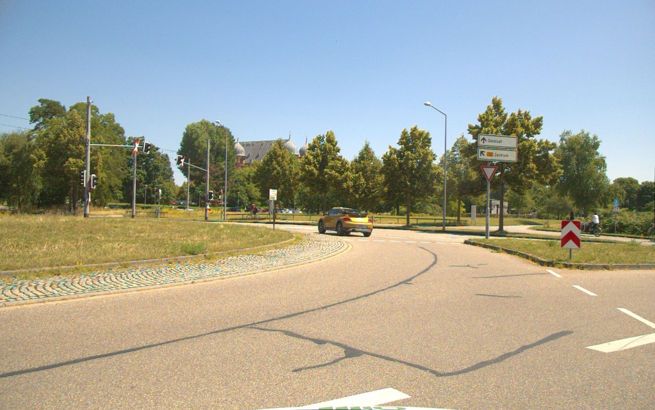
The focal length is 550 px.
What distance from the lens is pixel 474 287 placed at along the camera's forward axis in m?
10.7

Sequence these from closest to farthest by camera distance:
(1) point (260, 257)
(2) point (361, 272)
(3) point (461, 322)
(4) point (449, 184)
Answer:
(3) point (461, 322) < (2) point (361, 272) < (1) point (260, 257) < (4) point (449, 184)

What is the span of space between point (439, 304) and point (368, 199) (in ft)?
179

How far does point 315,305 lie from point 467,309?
230 cm

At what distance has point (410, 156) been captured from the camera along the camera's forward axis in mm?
49488

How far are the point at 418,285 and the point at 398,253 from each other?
7185 millimetres

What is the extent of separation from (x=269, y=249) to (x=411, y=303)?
8426 mm

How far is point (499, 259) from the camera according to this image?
1684 cm

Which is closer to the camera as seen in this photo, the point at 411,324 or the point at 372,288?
the point at 411,324

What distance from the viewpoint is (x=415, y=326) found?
688 cm

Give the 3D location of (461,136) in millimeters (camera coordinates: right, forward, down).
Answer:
(13623, 58429, -6536)

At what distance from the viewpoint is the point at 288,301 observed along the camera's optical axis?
8.50 metres

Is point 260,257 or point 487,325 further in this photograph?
point 260,257

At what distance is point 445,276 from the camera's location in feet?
39.8

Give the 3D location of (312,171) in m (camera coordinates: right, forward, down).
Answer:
(-2.04, 55.48, -2.94)

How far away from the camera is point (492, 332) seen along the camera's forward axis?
682 cm

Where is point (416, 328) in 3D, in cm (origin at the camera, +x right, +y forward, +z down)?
(102, 680, 150)

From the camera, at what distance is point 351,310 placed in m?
7.97

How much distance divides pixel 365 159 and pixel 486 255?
4664cm

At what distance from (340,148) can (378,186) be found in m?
7.22

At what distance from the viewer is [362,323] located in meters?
7.19

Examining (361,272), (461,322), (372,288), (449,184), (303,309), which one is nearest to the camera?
(461,322)

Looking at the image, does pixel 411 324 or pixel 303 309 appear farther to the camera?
pixel 303 309
